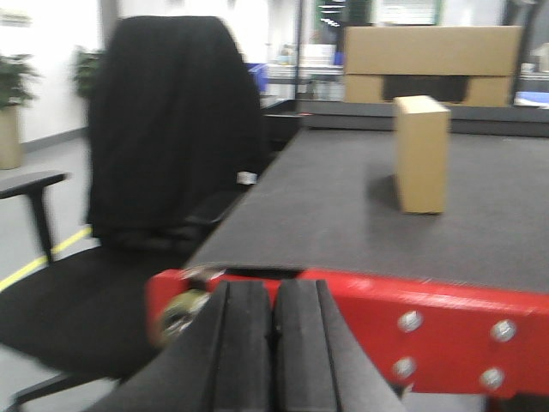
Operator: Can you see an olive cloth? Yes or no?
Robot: no
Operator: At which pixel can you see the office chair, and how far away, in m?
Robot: (172, 129), 1.18 m
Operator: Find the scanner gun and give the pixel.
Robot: I can't find the scanner gun in this picture.
